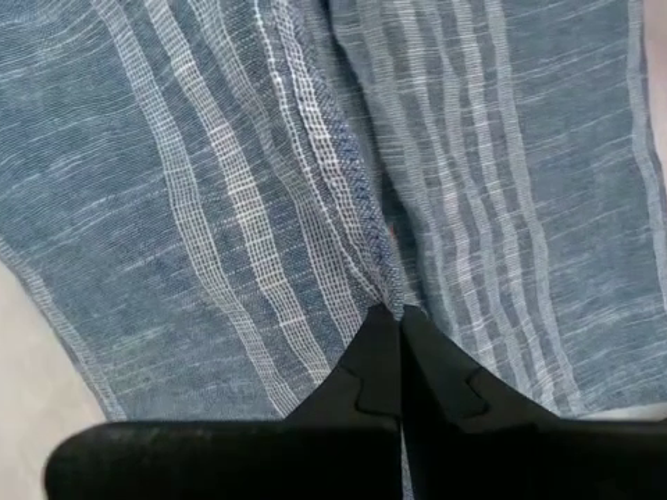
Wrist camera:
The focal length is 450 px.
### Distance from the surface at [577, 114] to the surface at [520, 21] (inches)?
2.1

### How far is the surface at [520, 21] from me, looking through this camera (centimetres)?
20.4

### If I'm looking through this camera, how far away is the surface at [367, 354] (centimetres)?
7.8

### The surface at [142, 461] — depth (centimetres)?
3.5

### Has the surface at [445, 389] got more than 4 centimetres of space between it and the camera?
Yes

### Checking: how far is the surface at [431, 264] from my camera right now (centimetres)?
20.8

